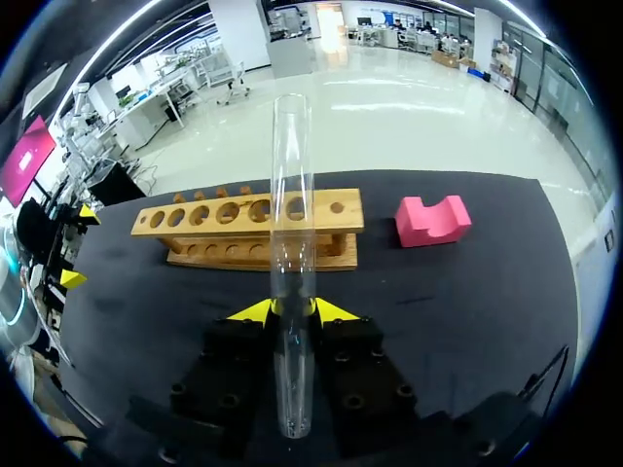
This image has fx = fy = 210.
Query: What distance is the surface at (383, 124) from the camera at?
Result: about 1.72 m
Query: Which is nearer to us in this shot, the surface at (260, 75) or the surface at (460, 290)?
Result: the surface at (460, 290)
Query: Give the depth of the surface at (344, 358) relative to the camera.
Result: about 0.06 m
Query: What's the length of the vector from the surface at (306, 304) to the surface at (260, 75)?
Result: about 4.47 m
Query: The surface at (159, 155) closer than the surface at (201, 213)? Write 1 for yes and 0 for no.
Result: 0
